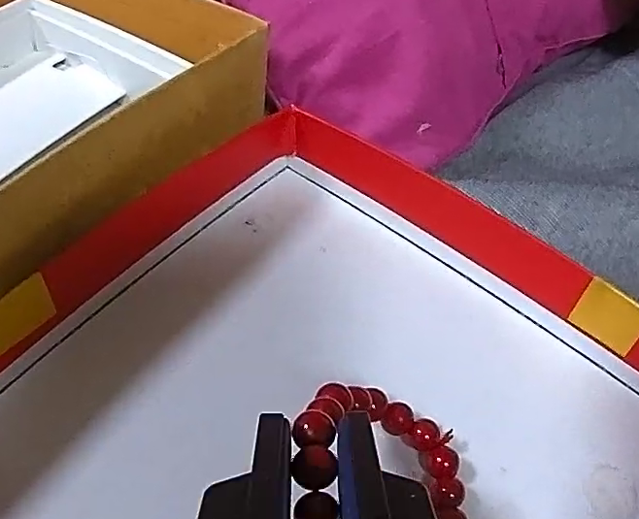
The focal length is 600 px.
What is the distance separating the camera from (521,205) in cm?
23.7

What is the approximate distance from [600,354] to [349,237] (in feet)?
0.33

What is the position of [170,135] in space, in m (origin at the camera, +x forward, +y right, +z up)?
(0.195, -0.050, 0.042)

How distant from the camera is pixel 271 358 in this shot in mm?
181

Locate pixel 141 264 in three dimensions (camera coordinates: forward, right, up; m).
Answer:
(0.196, -0.060, -0.001)

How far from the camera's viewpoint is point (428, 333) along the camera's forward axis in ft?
0.63

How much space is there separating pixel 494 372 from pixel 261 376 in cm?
7.5

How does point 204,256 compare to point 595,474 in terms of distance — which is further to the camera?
point 204,256

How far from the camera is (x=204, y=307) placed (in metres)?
0.19

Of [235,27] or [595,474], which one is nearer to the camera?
[595,474]

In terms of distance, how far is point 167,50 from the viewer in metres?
0.24

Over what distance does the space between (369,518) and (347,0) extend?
0.21 meters

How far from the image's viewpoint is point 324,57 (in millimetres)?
239

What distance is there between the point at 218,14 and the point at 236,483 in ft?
0.62

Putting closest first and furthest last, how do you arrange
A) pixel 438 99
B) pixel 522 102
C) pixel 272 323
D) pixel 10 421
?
pixel 10 421 → pixel 272 323 → pixel 438 99 → pixel 522 102

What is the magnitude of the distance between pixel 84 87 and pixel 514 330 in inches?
8.30

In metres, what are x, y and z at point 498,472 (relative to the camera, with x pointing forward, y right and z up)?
(0.162, 0.053, -0.062)

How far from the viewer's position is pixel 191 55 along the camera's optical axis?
23.6cm

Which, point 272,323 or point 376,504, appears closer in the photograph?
point 376,504

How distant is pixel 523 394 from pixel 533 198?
0.10 m

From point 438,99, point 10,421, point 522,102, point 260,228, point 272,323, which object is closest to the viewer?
point 10,421

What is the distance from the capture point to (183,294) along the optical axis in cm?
19.3

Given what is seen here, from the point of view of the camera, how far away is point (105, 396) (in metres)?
0.17
